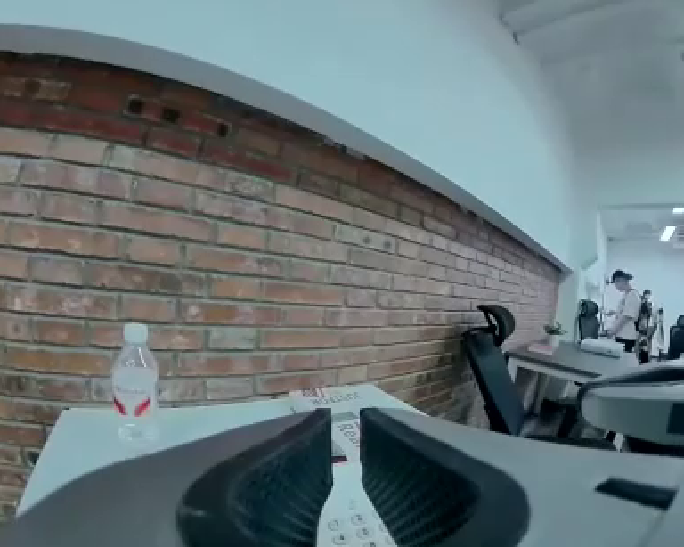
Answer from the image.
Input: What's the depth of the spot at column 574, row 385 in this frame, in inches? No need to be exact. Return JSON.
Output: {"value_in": 89}
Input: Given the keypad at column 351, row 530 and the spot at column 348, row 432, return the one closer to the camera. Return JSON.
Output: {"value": "keypad at column 351, row 530"}
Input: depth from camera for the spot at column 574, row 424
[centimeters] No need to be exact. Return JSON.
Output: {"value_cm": 96}
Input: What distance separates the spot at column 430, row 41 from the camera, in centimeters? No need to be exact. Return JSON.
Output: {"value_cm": 74}
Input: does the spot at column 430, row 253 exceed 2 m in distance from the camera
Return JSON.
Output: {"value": false}
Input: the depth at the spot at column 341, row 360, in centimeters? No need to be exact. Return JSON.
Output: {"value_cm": 76}
